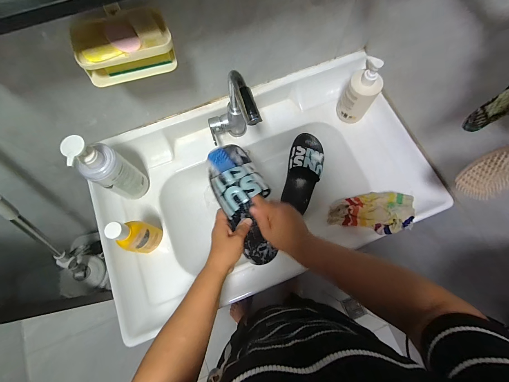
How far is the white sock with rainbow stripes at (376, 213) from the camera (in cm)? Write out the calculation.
Edges: (327, 215), (414, 212)
True span across the view ≈ 21.5 cm
Span in pixels = √((414 − 327)² + (215 − 212)²) = 87 px
Focal length ≈ 250 px
Depth = focal length × true span / span in pixels = 250 × 21.5 / 87 = 61.8 cm
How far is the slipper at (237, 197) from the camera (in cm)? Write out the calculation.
Edges: (217, 147), (273, 258)
True span across the view ≈ 24.3 cm
Span in pixels = √((273 − 217)² + (258 − 147)²) = 124 px
Depth = focal length × true span / span in pixels = 250 × 24.3 / 124 = 49.0 cm
